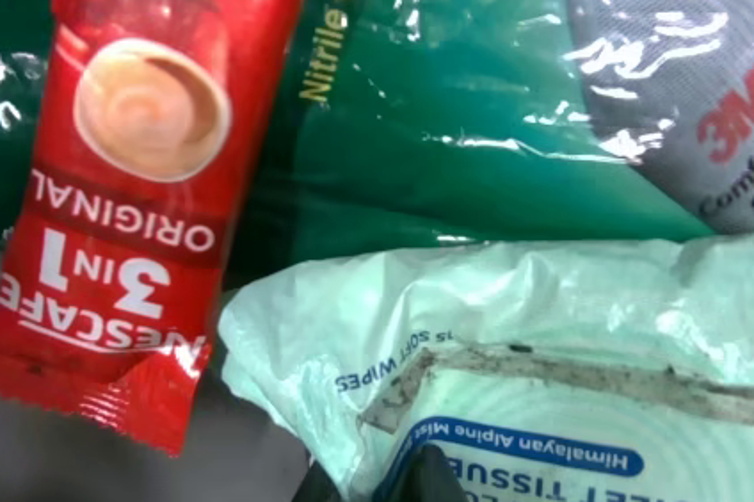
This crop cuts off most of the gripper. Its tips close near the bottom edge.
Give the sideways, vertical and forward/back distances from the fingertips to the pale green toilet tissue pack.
right: 47 mm / up: 6 mm / forward: 2 mm
